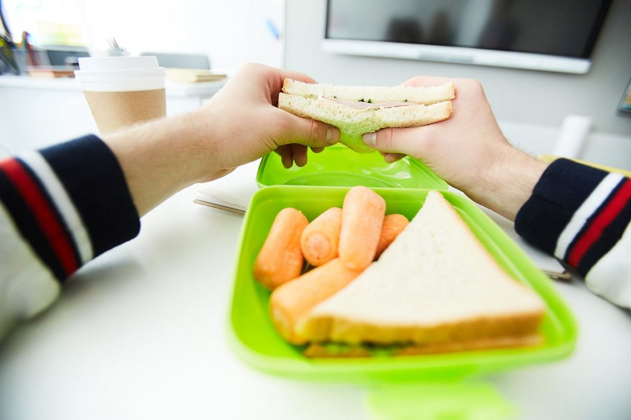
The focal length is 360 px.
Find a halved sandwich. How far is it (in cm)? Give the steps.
Pixel: (426, 297)
Edges: (297, 323), (530, 289)
Apparent size = √((530 - 297)² + (323 - 289)²) = 235 px
Actual size ≈ 11.1 cm
Distance from the camera = focal length × actual size / apparent size = 360 × 11.1 / 235 = 17.0 cm
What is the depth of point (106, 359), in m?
0.186
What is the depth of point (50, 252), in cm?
20.9
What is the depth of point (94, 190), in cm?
22.1
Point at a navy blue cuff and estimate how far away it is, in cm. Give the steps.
Pixel: (95, 190)
Edges: (70, 141), (123, 241)
Apparent size = √((123 - 70)² + (241 - 141)²) = 113 px
Actual size ≈ 7.0 cm
Distance from the camera = focal length × actual size / apparent size = 360 × 7.0 / 113 = 22.3 cm
